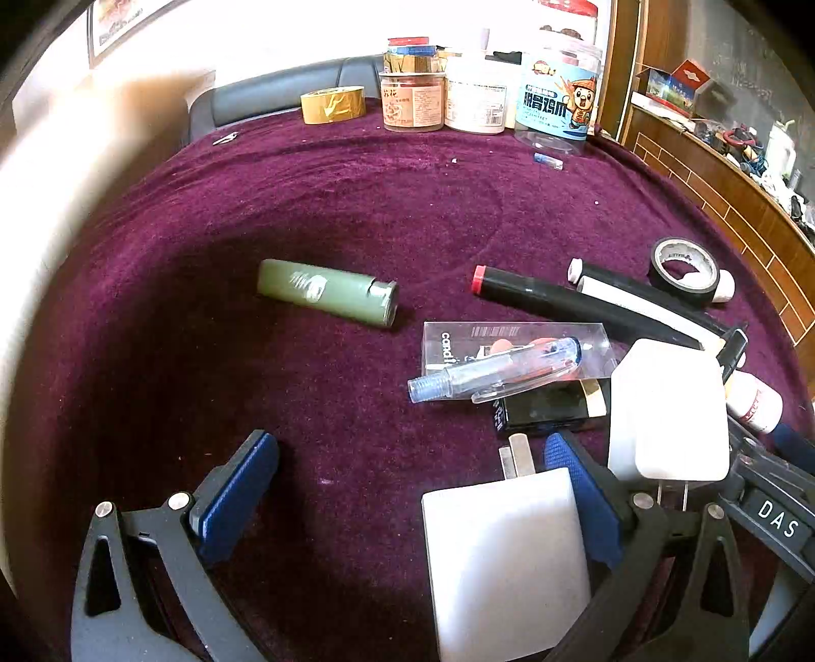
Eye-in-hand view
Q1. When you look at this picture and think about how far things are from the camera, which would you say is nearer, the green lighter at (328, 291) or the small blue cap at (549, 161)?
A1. Going with the green lighter.

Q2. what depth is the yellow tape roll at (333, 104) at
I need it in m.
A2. The camera is 0.355 m from the yellow tape roll at (333, 104).

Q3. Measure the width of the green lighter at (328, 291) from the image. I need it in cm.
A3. Something like 2.1 cm.

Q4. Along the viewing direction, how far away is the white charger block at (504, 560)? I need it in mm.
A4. Around 64 mm.

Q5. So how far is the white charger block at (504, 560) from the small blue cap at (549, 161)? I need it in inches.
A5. About 13.4 in, straight-line.

